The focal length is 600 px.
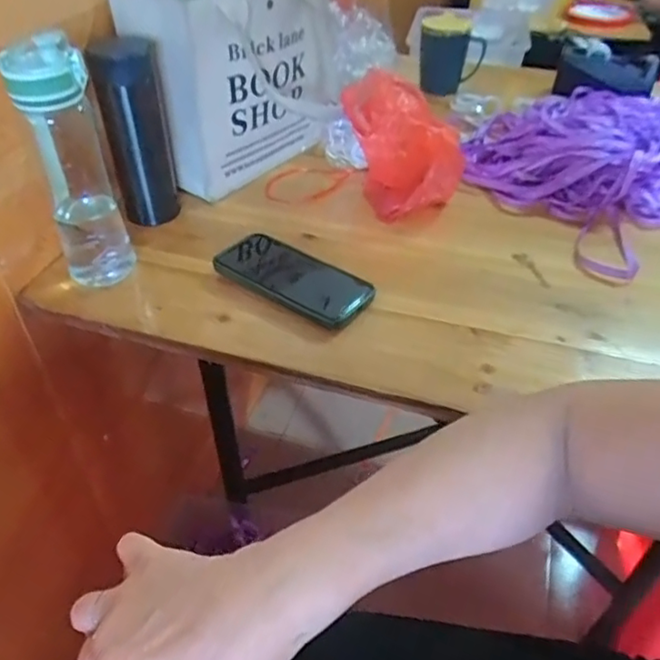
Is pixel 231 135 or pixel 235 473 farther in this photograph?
pixel 235 473

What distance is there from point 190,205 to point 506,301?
402 millimetres

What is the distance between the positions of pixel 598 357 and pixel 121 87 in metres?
0.54

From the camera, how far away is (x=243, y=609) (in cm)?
27.6

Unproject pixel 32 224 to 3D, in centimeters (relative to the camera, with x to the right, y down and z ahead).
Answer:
(-30.5, -10.9, 61.6)

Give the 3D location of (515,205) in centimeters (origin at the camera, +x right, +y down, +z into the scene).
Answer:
(22.9, -15.5, 74.6)

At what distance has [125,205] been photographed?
72.7 centimetres

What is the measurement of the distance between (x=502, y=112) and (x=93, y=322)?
27.20 inches

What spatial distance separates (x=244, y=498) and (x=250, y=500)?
13mm

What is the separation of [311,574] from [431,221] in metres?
0.52

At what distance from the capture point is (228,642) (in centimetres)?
26.9

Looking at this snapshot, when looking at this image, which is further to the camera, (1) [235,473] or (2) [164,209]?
(1) [235,473]

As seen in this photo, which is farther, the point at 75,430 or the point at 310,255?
the point at 75,430

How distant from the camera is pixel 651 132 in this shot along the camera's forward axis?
77.8cm

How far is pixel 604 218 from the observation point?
28.00 inches

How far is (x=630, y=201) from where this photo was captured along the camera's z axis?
73.4 cm

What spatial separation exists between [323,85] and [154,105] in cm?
22.8

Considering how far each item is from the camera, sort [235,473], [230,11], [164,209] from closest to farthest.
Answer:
1. [230,11]
2. [164,209]
3. [235,473]

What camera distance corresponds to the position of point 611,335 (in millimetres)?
584

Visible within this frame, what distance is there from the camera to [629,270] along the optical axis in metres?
0.64

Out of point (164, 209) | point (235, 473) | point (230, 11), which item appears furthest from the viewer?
point (235, 473)

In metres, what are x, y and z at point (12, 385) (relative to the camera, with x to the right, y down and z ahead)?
(-0.342, 0.060, 0.646)

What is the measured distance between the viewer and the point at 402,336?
1.860 feet
